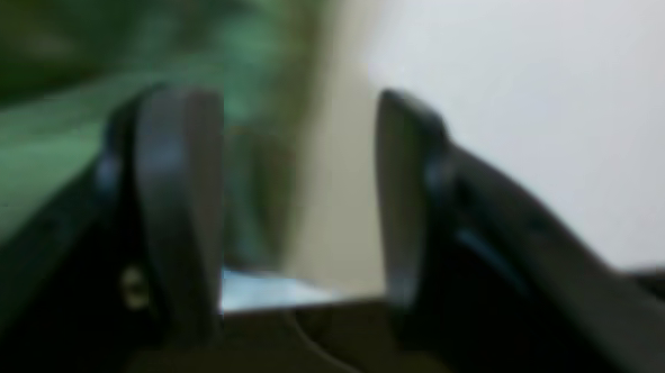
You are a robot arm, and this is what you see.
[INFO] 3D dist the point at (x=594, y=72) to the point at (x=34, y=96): 149 mm
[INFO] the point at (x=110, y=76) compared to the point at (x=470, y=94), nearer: the point at (x=110, y=76)
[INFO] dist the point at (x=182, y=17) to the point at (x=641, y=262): 148 mm
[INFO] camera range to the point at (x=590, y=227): 183 mm
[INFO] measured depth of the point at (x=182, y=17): 136 mm
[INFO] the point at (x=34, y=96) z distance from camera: 135 mm
